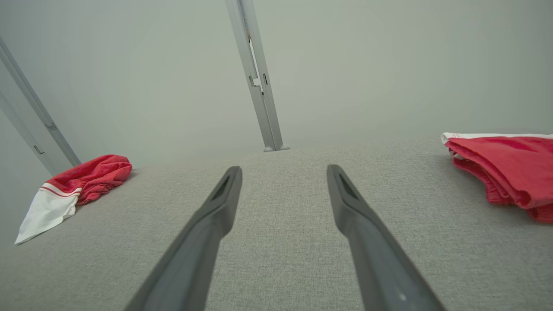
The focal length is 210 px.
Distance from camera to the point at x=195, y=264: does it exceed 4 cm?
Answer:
yes
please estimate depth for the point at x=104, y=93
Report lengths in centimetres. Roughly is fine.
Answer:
84 cm
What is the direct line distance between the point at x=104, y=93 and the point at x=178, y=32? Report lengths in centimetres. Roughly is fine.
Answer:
44 cm
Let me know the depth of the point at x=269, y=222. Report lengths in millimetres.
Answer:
277 mm
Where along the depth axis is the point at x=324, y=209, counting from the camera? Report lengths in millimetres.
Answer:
277 mm
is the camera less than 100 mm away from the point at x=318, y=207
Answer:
no
